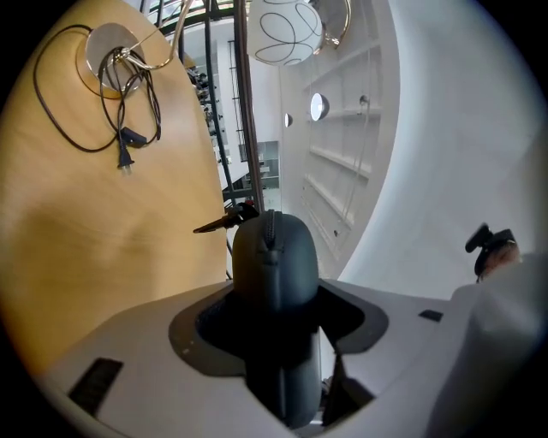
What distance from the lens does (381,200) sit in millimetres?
1184

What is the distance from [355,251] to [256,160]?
1777mm

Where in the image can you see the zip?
(271, 233)

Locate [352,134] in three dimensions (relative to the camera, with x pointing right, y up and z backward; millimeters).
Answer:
(2113, 2312, -2912)

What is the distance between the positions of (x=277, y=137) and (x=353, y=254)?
5.691m

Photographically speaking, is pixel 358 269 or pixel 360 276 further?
pixel 360 276

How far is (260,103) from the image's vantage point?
13.899ft

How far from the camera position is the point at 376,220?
4.484 ft

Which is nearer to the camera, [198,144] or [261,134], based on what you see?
[198,144]

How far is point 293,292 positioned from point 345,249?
82.98 inches

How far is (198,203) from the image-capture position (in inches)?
17.37

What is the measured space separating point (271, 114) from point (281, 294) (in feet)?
20.923

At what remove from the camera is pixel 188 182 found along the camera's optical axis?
0.378 m

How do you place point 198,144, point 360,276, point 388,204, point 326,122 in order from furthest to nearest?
1. point 326,122
2. point 360,276
3. point 388,204
4. point 198,144

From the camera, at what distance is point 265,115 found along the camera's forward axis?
4.638 metres

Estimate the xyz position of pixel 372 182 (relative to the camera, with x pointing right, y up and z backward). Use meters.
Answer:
(1.039, 0.383, -1.188)

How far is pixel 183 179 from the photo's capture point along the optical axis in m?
0.345

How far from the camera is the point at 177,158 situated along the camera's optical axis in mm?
309
